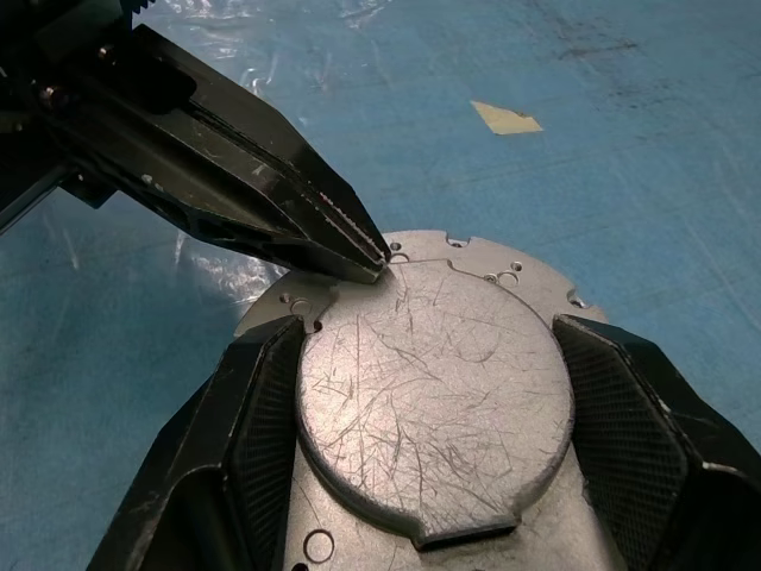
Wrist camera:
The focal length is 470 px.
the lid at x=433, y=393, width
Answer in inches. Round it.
2 inches
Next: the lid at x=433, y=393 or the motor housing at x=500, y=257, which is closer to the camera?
the lid
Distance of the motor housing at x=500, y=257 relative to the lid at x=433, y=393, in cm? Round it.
5 centimetres
